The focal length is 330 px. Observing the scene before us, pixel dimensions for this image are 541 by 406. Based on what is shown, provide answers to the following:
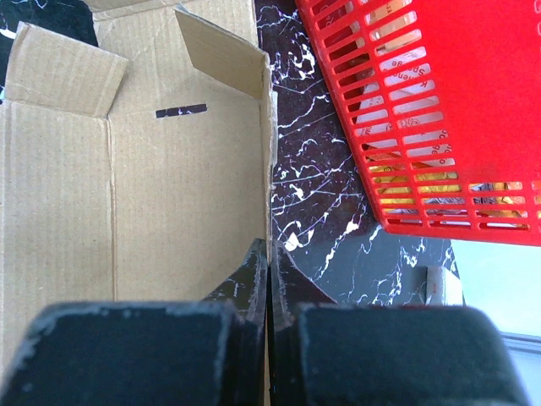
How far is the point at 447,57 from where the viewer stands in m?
0.28

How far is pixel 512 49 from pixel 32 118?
1.044 feet

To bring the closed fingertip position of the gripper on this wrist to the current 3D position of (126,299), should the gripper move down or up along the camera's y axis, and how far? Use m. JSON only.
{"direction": "down", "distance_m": 0.031}

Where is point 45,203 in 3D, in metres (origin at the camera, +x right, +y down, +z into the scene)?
(-0.112, -0.002, 0.160)

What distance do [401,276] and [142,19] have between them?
1.446ft

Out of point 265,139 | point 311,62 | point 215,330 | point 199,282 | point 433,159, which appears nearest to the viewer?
point 215,330

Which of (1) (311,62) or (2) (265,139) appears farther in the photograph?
(1) (311,62)

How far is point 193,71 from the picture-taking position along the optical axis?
0.18 m

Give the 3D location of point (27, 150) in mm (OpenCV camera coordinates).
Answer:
(-117, -27, 156)

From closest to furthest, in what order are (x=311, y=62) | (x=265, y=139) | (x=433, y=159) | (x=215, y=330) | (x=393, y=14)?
(x=215, y=330)
(x=265, y=139)
(x=393, y=14)
(x=433, y=159)
(x=311, y=62)

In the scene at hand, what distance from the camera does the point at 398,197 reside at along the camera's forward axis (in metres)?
0.38

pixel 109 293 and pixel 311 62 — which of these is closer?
pixel 109 293

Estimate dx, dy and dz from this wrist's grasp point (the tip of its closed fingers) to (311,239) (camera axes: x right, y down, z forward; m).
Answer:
(0.038, 0.013, 0.174)

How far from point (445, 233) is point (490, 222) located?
46 millimetres

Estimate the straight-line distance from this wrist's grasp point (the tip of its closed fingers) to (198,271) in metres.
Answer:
0.05

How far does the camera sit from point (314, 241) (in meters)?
0.33

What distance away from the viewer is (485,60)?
26.0 centimetres

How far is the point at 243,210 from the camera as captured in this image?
0.17 metres

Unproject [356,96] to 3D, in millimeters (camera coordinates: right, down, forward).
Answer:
(88, -117, 351)

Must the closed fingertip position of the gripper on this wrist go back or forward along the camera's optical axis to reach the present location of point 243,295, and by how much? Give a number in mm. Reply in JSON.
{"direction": "back", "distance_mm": 64}

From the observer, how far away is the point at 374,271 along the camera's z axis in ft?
1.36

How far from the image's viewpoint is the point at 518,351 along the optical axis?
0.65 metres

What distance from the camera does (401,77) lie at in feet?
1.01

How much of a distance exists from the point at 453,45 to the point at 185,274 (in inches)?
10.75

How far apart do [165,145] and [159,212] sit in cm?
3.7

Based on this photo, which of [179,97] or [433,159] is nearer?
[179,97]

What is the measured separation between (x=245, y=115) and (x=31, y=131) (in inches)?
4.07
